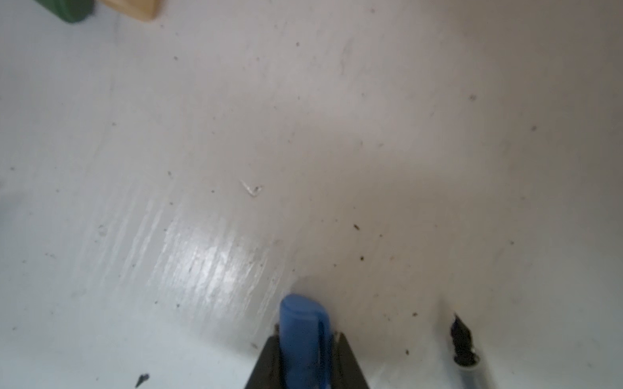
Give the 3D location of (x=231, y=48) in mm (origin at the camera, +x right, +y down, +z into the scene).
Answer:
(-23, -39, 75)

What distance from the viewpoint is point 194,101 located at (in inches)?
3.04

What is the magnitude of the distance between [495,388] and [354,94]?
4.43 inches

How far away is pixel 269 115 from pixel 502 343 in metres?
0.110

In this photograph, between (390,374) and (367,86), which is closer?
(367,86)

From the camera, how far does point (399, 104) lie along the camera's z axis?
79 mm

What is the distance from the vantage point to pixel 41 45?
73 millimetres

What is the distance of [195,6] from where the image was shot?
73mm

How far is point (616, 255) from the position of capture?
0.090m

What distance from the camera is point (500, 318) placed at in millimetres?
95

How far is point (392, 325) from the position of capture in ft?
0.313

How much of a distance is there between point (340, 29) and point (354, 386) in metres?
0.090

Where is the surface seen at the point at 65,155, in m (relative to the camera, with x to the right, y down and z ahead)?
(-0.075, -0.011, 0.079)

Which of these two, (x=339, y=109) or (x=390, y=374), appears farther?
(x=390, y=374)

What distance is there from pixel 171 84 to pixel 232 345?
8.4 centimetres

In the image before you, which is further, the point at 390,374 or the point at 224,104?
the point at 390,374

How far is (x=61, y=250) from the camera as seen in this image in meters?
0.086

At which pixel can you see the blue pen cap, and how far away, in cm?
(302, 338), 8.6 cm
